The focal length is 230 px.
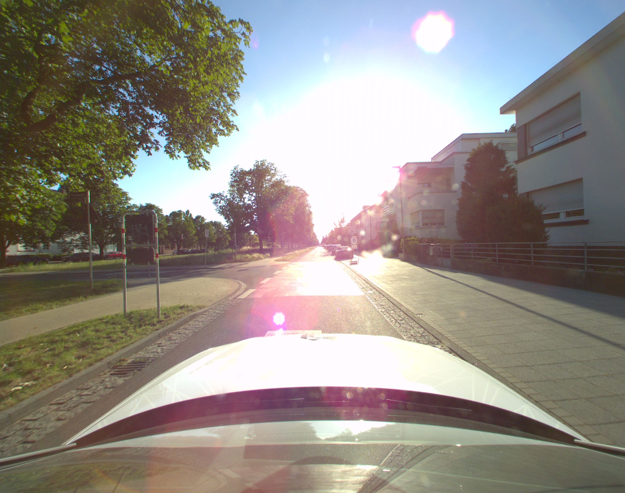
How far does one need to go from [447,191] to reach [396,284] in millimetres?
17574

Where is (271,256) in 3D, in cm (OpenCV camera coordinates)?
(-634, 155, 3244)

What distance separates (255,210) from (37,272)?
20.2 m

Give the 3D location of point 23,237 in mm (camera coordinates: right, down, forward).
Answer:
(-32261, -799, 25724)

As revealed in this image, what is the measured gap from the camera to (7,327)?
14.6 ft

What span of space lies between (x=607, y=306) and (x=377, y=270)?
28.1 ft

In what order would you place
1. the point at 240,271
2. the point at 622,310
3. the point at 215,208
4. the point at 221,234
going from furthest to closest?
the point at 221,234
the point at 215,208
the point at 240,271
the point at 622,310

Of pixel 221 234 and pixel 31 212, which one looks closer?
pixel 31 212

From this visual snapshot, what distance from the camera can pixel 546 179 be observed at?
31.7ft

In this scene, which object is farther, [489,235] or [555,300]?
[489,235]

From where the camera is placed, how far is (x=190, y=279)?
11.6m

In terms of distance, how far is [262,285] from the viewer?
372 inches

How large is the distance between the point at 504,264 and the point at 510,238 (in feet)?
4.01

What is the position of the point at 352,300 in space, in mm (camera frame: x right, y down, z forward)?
(983, 1515, 6515)

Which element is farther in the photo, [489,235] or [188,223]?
[188,223]

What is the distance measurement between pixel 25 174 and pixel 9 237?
34.8 meters

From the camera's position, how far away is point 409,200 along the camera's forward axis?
24.2 metres

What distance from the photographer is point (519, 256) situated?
28.1 ft

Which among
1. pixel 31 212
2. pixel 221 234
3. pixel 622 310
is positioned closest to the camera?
pixel 622 310

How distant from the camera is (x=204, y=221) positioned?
65.8 metres

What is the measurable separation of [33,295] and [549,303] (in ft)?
43.4

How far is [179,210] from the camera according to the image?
182ft

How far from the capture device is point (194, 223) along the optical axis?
63.3 m
